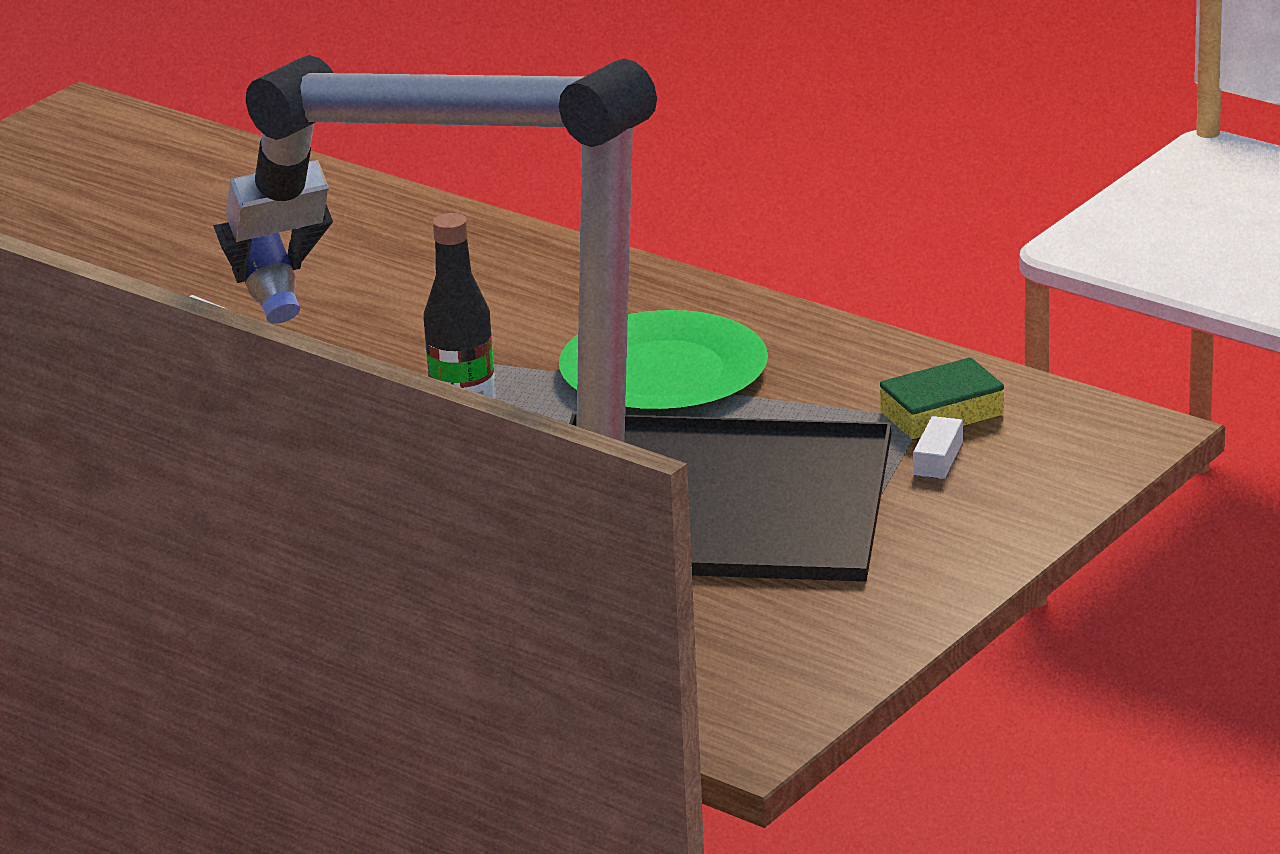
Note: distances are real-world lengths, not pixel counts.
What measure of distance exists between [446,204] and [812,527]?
773 mm

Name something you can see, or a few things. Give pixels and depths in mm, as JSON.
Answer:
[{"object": "sponge", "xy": [942, 396], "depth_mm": 3603}]

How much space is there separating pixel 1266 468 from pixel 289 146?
2.049 meters

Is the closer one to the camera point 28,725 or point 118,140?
point 28,725

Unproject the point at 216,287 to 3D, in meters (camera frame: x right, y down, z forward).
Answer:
(-0.422, -0.139, 3.935)

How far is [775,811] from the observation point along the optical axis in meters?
3.130

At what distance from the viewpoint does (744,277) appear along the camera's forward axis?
214.83 inches

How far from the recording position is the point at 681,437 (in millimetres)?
3619

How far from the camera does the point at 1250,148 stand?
15.349 ft

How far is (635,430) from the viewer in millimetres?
3634

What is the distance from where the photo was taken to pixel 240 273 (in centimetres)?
337.9

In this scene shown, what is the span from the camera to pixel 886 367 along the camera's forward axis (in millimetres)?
3727

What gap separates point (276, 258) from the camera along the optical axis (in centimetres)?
338.7

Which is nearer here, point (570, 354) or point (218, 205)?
point (570, 354)

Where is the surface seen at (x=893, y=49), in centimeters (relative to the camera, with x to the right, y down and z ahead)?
(39.2, -58.4, 611.4)

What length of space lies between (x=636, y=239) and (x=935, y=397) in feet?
6.579

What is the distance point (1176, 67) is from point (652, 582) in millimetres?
3262

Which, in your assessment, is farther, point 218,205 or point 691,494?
point 218,205
